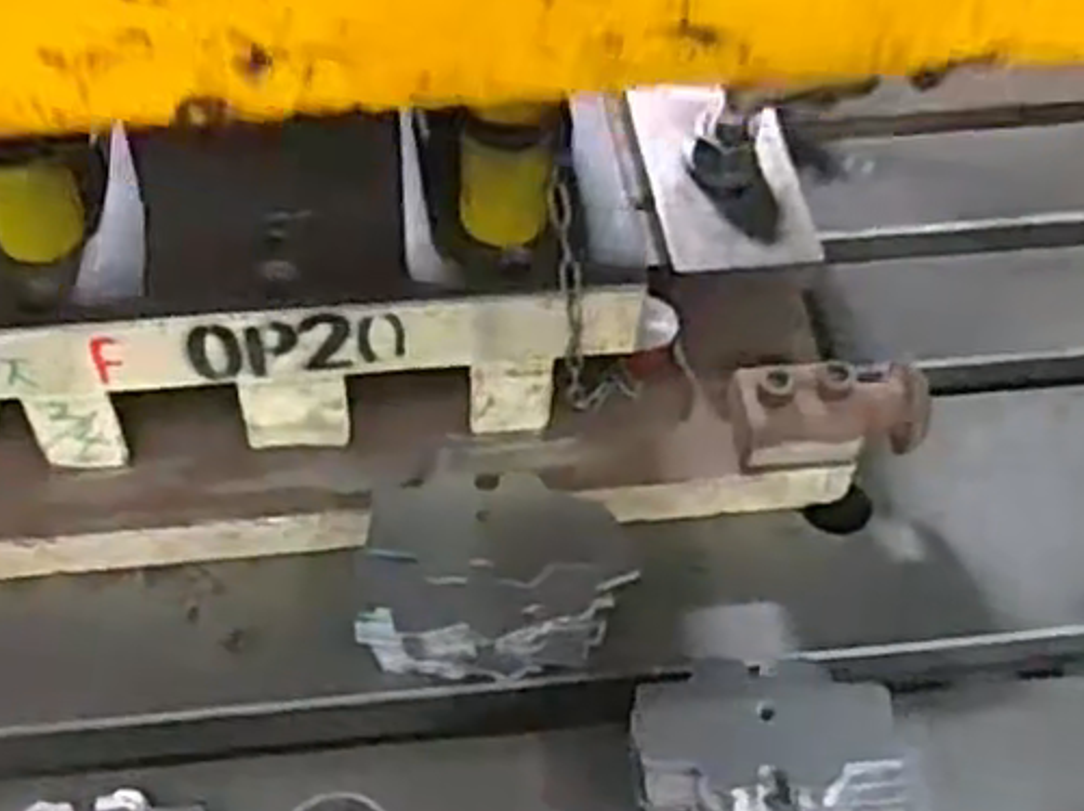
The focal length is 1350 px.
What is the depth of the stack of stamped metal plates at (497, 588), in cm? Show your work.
Opposite edges: (355, 573), (637, 573)
Physical size: about 13.3 cm
Size in the image = 637 - 355 = 282 px
Depth = focal length * physical size / size in the image = 1350 * 13.3 / 282 = 63.7 cm
